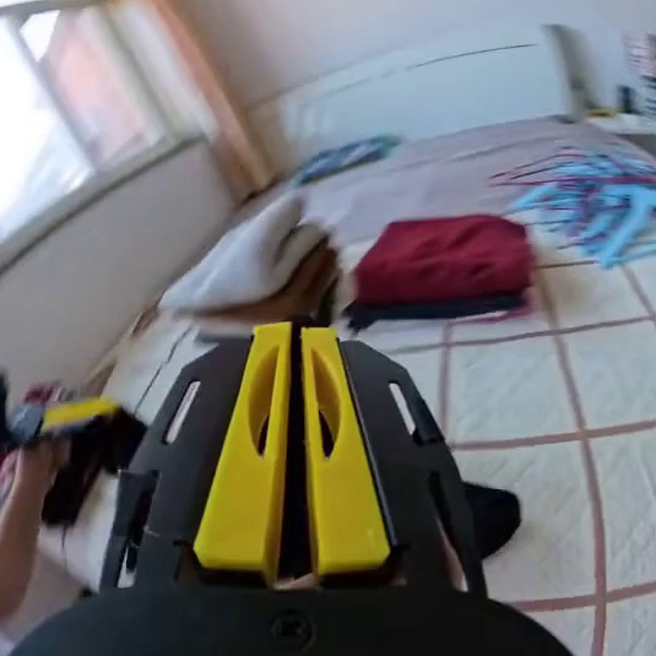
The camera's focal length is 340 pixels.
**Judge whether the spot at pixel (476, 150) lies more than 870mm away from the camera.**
Yes.

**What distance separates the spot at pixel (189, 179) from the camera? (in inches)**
About 69.7in.

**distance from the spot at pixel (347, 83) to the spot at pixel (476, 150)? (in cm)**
About 100.1cm.

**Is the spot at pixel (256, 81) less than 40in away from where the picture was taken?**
No.

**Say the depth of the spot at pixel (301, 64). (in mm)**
About 1848mm.

